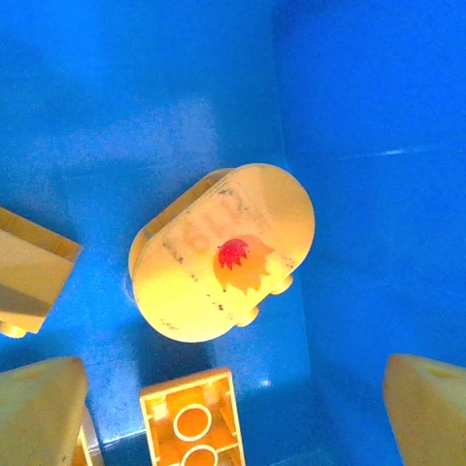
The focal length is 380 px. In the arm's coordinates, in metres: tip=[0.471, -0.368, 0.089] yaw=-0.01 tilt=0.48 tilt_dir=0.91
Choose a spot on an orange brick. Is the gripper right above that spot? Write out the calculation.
Orange brick: at (192, 424)
Where the gripper would land: (207, 338)
Error right in the image ≈ -0.003 m
Error up in the image ≈ -0.033 m
Image right, in the arm's axes = (cos(yaw), sin(yaw)) = (cos(-0.01), sin(-0.01)) = (1.000, -0.010)
Image up, in the arm's axes = (-sin(yaw), cos(yaw)) = (0.010, 1.000)
Move = error right · image right + error up · image up = -0.003 · (1.000, -0.010) + (-0.033) · (0.010, 1.000) = (-0.003, -0.033) m
Goal = tip + move = (0.471, -0.368) + (-0.003, -0.033) = (0.468, -0.401) m
Length of the move = √((-0.003)² + (-0.033)²) = 0.033 m
Lined up (within 0.02 m)? 0.033 ≥ 0.02, so no
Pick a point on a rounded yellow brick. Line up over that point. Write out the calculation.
Rounded yellow brick: at (224, 252)
Where the gripper would land: (207, 338)
Error right in the image ≈ 0.006 m
Error up in the image ≈ 0.028 m
Image right, in the arm's axes = (cos(yaw), sin(yaw)) = (cos(-0.01), sin(-0.01)) = (1.000, -0.010)
Image up, in the arm's axes = (-sin(yaw), cos(yaw)) = (0.010, 1.000)
Move = error right · image right + error up · image up = 0.006 · (1.000, -0.010) + 0.028 · (0.010, 1.000) = (0.006, 0.028) m
Goal = tip + move = (0.471, -0.368) + (0.006, 0.028) = (0.477, -0.340) m
Length of the move = √(0.006² + 0.028²) = 0.029 m
Lined up already (within 0.02 m)? 0.029 ≥ 0.02, so no
